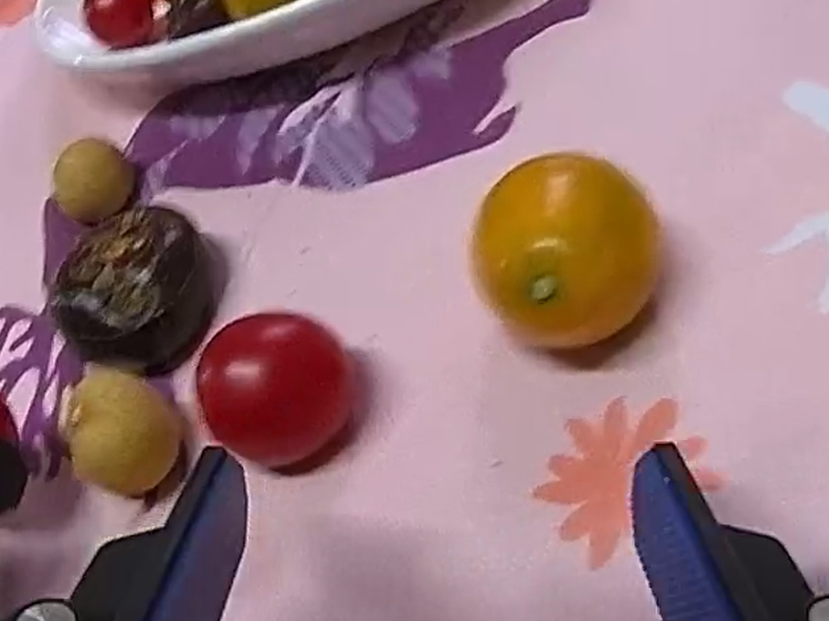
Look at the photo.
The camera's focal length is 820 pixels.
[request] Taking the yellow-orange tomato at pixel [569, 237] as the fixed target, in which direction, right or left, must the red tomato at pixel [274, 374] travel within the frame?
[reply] Right.
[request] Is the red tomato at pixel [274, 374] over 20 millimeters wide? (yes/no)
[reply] Yes.
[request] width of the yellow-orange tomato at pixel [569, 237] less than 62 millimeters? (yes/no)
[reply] Yes.
